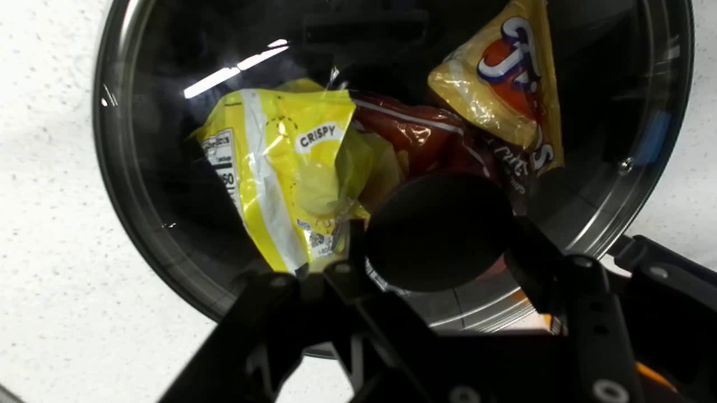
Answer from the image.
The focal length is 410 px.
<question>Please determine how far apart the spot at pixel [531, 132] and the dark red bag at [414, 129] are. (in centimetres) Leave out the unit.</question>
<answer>6.2</answer>
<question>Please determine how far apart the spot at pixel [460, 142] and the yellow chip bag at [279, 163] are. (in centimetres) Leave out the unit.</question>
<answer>9.8</answer>
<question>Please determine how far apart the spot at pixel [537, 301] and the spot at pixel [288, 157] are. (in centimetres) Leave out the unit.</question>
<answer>12.0</answer>
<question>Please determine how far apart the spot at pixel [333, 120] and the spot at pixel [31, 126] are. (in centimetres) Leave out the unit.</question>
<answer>18.9</answer>
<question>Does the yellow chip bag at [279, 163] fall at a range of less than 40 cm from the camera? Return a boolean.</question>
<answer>True</answer>
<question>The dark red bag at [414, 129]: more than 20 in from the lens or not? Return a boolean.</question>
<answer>False</answer>
